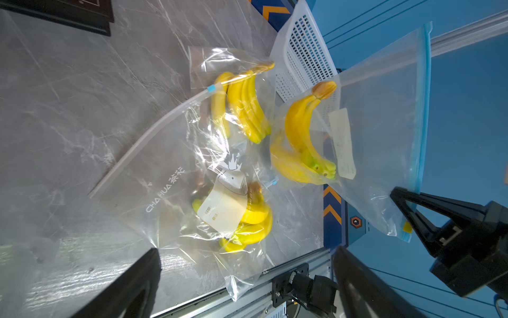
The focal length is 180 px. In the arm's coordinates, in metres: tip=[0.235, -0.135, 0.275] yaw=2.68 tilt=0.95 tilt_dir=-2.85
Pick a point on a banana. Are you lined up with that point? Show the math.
Banana: pixel (219, 120)
Going straight down, the gripper lands at: (129, 207)
Gap right in the picture ≈ 0.146 m
Gap up in the picture ≈ 0.153 m
Picture right, in the arm's axes = (cos(yaw), sin(yaw)) = (cos(2.68), sin(2.68)) = (-0.895, 0.445)
Picture up, in the arm's axes = (-sin(yaw), cos(yaw)) = (-0.445, -0.895)
Move = gap right × picture right + gap up × picture up = 0.146 × (-0.895, 0.445) + 0.153 × (-0.445, -0.895) = (-0.199, -0.072) m
Goal = tip + move = (0.235, -0.135) + (-0.199, -0.072) = (0.036, -0.207) m
Length of the move = √((-0.199)² + (-0.072)²) = 0.212 m
Lined up (within 0.02 m)? 0.212 ≥ 0.02, so no
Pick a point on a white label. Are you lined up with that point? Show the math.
White label: pixel (221, 211)
Going straight down, the gripper lands at: (129, 207)
Gap right in the picture ≈ 0.113 m
Gap up in the picture ≈ -0.011 m
Picture right, in the arm's axes = (cos(yaw), sin(yaw)) = (cos(2.68), sin(2.68)) = (-0.895, 0.445)
Picture up, in the arm's axes = (-sin(yaw), cos(yaw)) = (-0.445, -0.895)
Move = gap right × picture right + gap up × picture up = 0.113 × (-0.895, 0.445) + (-0.011) × (-0.445, -0.895) = (-0.096, 0.060) m
Goal = tip + move = (0.235, -0.135) + (-0.096, 0.060) = (0.139, -0.075) m
Length of the move = √((-0.096)² + 0.060²) = 0.113 m
Lined up (within 0.02 m)? 0.113 ≥ 0.02, so no
